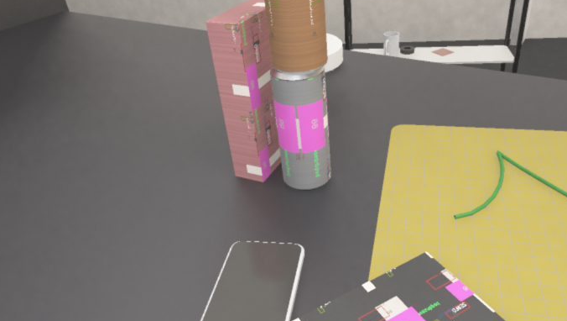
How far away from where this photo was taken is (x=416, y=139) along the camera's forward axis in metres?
0.56

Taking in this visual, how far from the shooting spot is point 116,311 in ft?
1.28

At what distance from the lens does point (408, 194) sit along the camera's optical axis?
0.47 metres

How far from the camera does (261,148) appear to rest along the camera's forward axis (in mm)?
501

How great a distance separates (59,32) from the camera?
1.12 meters

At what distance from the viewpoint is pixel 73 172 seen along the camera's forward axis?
580mm

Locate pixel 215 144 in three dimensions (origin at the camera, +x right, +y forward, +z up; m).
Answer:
(-0.086, 0.601, 0.020)

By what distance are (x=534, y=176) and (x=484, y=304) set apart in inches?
8.05

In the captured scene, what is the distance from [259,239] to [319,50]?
18.4 centimetres

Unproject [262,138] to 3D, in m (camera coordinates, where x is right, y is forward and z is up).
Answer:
(-0.023, 0.498, 0.024)

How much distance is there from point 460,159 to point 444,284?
0.21 metres

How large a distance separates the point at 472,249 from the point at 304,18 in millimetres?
248

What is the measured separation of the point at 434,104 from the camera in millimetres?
632

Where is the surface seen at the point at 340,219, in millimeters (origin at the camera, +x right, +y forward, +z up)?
(57, 453, -58)

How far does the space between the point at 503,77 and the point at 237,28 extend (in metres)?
0.45

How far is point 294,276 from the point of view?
0.39 metres

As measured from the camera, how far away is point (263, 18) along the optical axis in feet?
1.50
